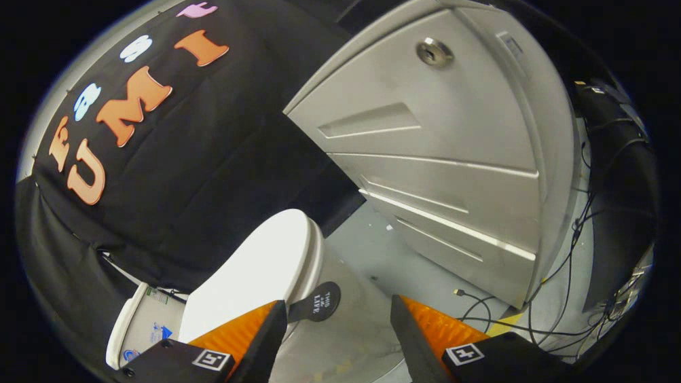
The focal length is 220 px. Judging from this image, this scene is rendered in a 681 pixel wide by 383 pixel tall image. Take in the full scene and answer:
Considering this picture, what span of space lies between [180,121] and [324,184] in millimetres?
757

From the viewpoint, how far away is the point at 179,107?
0.67 m

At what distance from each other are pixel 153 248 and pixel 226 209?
523 millimetres

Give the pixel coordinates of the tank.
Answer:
(144,325)

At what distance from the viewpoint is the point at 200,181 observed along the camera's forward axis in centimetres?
83.0

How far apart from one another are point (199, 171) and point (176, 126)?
10.08 inches

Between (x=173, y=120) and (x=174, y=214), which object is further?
(x=174, y=214)

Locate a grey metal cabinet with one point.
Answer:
(440,159)

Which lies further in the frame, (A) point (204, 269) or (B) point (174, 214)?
(A) point (204, 269)

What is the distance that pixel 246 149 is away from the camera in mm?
867

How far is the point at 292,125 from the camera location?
910mm

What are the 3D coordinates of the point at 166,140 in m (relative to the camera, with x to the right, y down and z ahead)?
(-0.713, -0.273, 0.694)

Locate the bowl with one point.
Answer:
[339, 360]

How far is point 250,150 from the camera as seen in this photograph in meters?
0.88

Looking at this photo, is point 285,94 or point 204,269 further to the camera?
point 204,269

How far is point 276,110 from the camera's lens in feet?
2.81

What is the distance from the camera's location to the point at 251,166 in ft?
2.97

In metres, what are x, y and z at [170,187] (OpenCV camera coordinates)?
(-0.746, -0.049, 0.772)

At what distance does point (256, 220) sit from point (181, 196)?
0.39 m

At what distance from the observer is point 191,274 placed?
97.6 cm
